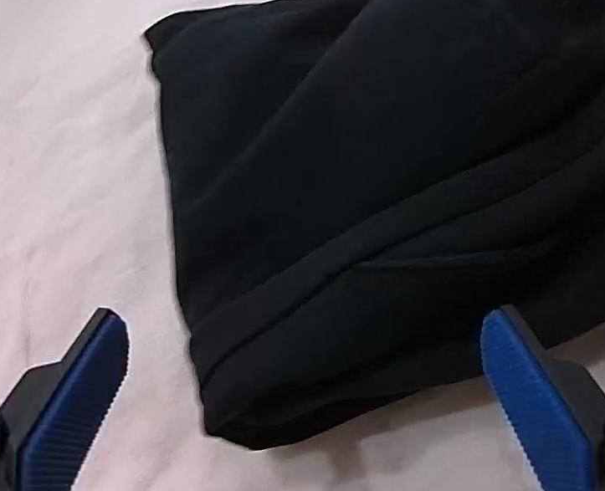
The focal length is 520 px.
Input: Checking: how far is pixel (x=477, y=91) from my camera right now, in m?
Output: 0.179 m
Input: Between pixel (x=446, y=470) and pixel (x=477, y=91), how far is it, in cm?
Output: 16.0 cm
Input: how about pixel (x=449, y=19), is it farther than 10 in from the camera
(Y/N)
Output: N
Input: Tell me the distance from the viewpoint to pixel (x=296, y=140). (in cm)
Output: 20.9 cm
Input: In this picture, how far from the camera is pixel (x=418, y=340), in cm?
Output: 19.4 cm
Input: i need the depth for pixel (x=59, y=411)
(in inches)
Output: 3.4 in
